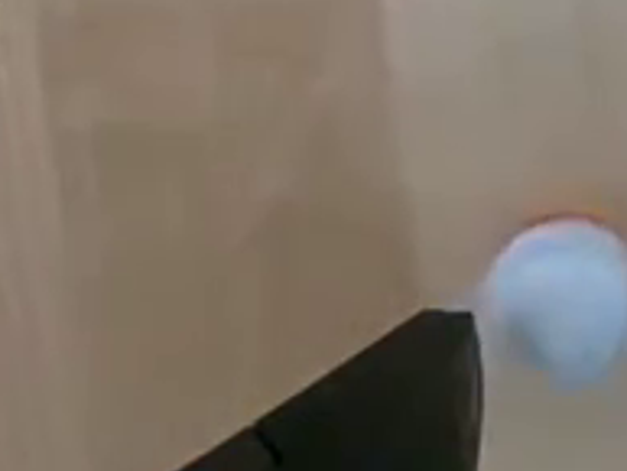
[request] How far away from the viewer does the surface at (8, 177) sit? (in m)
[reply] The estimated depth of the surface at (8, 177) from the camera is 0.155 meters.
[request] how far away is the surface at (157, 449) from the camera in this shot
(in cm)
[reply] The camera sees the surface at (157, 449) at a depth of 15.4 centimeters.
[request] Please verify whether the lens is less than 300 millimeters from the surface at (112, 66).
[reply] yes
